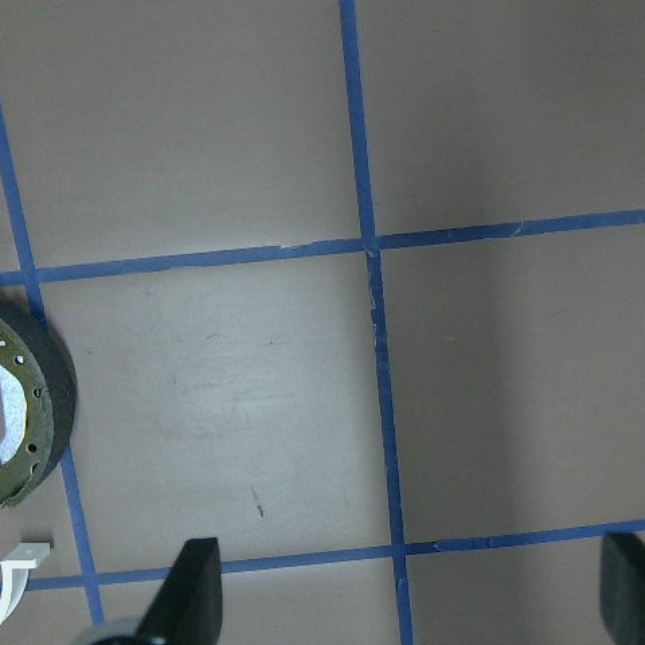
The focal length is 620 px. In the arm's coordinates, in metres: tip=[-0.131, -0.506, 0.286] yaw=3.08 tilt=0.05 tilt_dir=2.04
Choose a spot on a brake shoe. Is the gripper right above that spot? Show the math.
Brake shoe: at (26, 405)
Spot straight below the gripper: (367, 339)
Gap right in the picture ≈ -0.244 m
Gap up in the picture ≈ -0.039 m
Picture right, in the arm's axes = (cos(yaw), sin(yaw)) = (cos(3.08), sin(3.08)) = (-0.998, 0.062)
Picture up, in the arm's axes = (-sin(yaw), cos(yaw)) = (-0.062, -0.998)
Move = gap right × picture right + gap up × picture up = -0.244 × (-0.998, 0.062) + (-0.039) × (-0.062, -0.998) = (0.246, 0.024) m
Goal = tip + move = (-0.131, -0.506) + (0.246, 0.024) = (0.115, -0.482) m
Distance to move = √(0.246² + 0.024²) = 0.247 m
Lined up (within 0.02 m)? 0.247 ≥ 0.02, so no
